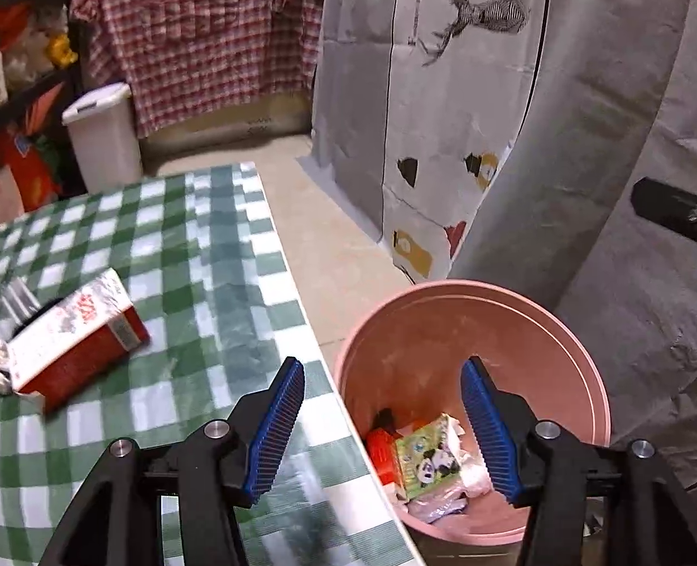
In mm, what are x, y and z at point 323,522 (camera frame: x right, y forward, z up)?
(-17, 151, -127)

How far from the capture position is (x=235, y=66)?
35.56 inches

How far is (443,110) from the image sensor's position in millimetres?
469

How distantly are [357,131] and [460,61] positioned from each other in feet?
1.28

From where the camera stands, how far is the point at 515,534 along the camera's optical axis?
0.547 feet

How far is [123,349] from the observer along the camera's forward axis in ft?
0.69

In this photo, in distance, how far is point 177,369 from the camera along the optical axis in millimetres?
211

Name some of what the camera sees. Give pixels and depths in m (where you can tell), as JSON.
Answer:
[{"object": "green checked table", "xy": [160, 248], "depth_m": 0.294}, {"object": "white pedal bin", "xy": [102, 136]}, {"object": "green panda packet", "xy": [428, 463], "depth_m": 0.347}, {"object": "pink trash bin", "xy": [579, 359], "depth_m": 0.276}, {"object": "grey fabric cover", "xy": [635, 136], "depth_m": 0.220}]

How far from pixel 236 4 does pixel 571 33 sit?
1.00 meters

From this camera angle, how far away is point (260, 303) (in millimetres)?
257

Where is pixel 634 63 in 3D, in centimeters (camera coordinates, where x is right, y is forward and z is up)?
(25.7, 18.2, 20.5)

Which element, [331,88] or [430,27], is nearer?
[430,27]

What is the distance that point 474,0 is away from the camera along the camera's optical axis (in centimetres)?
32.3

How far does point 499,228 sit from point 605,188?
13.3 cm

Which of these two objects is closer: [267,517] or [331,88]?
[267,517]

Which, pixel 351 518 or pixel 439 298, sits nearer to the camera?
pixel 351 518

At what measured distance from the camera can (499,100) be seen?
372 millimetres

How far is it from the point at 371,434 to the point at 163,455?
0.39 metres
